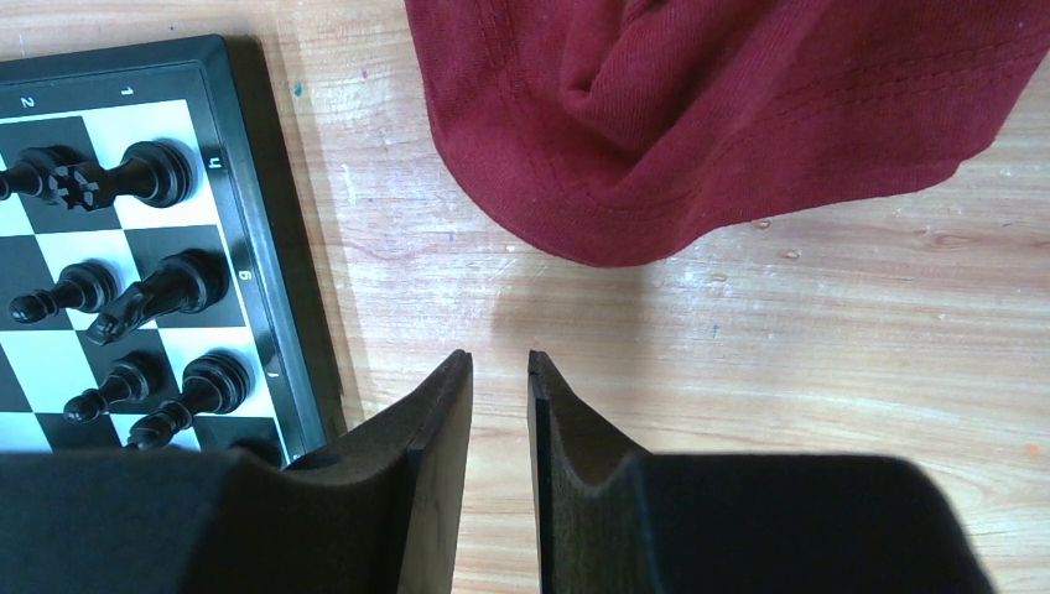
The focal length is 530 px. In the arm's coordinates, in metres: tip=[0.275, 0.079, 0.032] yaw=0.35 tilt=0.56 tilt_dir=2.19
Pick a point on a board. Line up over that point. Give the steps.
Board: at (89, 102)
Spot straight below the gripper: (509, 341)
Offset right in the image ≈ -0.109 m
Offset up in the image ≈ 0.070 m
Image right, in the arm's axes = (cos(yaw), sin(yaw)) = (cos(0.35), sin(0.35)) = (0.939, 0.343)
Image up, in the arm's axes = (-sin(yaw), cos(yaw)) = (-0.343, 0.939)
Move = offset right × image right + offset up × image up = -0.109 × (0.939, 0.343) + 0.070 × (-0.343, 0.939) = (-0.126, 0.028) m
Goal = tip + move = (0.275, 0.079) + (-0.126, 0.028) = (0.149, 0.107) m
Distance to move = √((-0.126)² + 0.028²) = 0.129 m
Lined up to begin with (within 0.02 m)? 0.129 ≥ 0.02, so no
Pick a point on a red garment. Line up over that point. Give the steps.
Red garment: at (646, 123)
Spot straight below the gripper: (509, 341)
Offset right in the image ≈ 0.034 m
Offset up in the image ≈ 0.065 m
Image right, in the arm's axes = (cos(yaw), sin(yaw)) = (cos(0.35), sin(0.35)) = (0.939, 0.343)
Image up, in the arm's axes = (-sin(yaw), cos(yaw)) = (-0.343, 0.939)
Move = offset right × image right + offset up × image up = 0.034 × (0.939, 0.343) + 0.065 × (-0.343, 0.939) = (0.010, 0.073) m
Goal = tip + move = (0.275, 0.079) + (0.010, 0.073) = (0.285, 0.152) m
Distance to move = √(0.010² + 0.073²) = 0.074 m
Lined up to begin with (within 0.02 m)? 0.074 ≥ 0.02, so no
